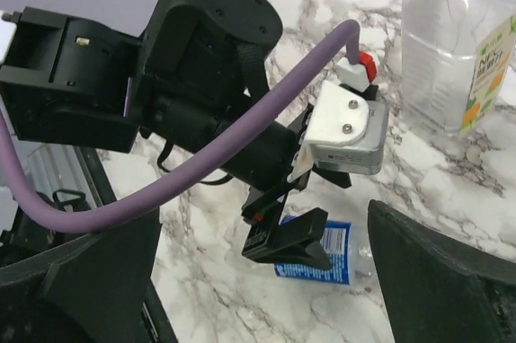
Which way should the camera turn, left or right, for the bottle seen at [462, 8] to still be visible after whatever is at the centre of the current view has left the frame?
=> right
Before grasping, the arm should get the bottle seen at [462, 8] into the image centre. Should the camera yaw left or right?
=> right
